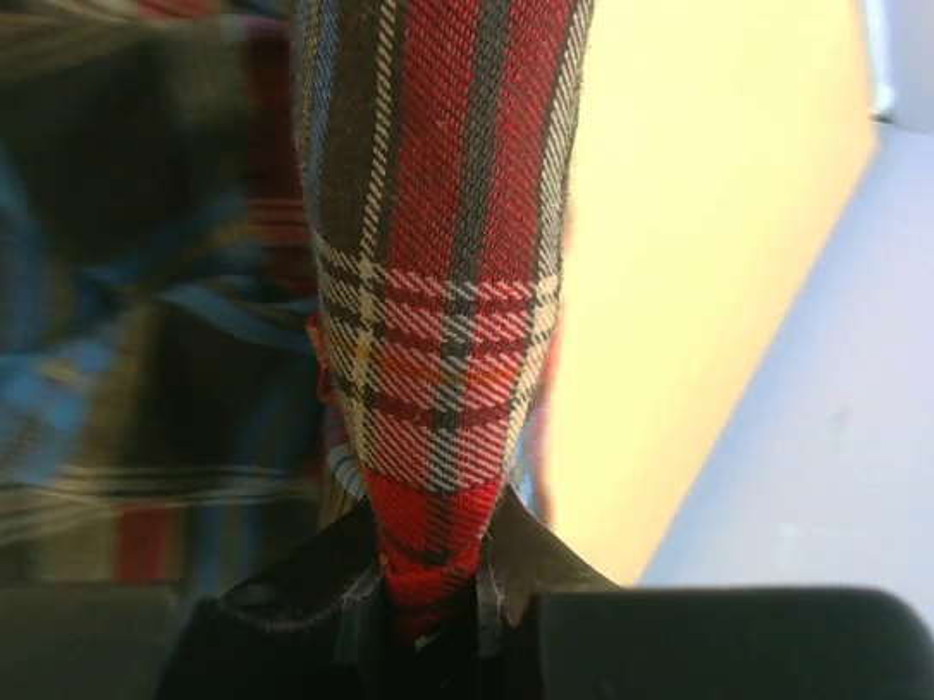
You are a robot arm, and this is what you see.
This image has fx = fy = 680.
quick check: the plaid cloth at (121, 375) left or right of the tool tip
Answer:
left
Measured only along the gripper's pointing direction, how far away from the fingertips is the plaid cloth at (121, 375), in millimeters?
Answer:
27
